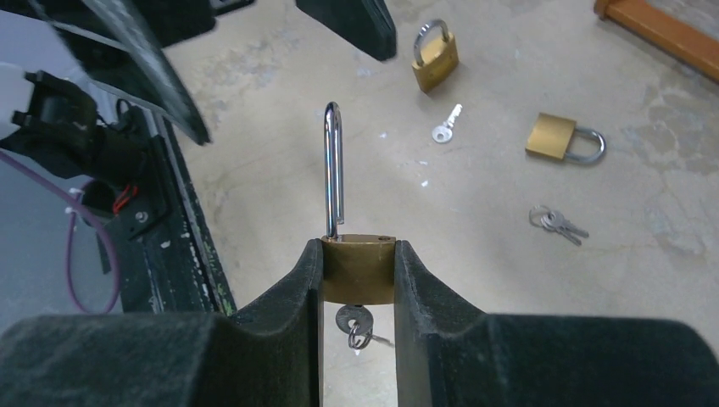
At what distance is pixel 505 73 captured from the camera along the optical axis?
35.6cm

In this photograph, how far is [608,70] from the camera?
0.323m

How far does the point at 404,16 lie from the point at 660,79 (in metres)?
0.259

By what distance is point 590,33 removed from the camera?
0.338 metres

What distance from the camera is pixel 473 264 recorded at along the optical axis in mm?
314

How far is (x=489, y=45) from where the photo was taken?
371 mm

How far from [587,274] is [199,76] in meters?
0.524

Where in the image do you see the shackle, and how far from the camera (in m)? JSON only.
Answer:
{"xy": [332, 170], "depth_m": 0.145}

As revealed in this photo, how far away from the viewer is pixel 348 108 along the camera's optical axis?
1.339ft

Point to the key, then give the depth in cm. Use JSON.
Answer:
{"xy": [352, 319], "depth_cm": 15.9}

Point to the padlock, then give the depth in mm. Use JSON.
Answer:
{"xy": [359, 270], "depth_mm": 142}

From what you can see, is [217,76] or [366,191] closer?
[366,191]

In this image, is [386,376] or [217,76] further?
[217,76]

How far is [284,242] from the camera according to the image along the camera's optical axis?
385 millimetres

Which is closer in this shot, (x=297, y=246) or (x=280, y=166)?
(x=297, y=246)

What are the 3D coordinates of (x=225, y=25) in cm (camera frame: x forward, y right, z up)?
(52.8, -20.5, 26.7)

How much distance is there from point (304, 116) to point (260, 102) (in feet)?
0.241

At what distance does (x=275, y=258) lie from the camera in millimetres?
384

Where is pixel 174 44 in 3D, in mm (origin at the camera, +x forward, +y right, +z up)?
(166, -88, 75)

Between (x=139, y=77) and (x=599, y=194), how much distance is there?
12.59 inches
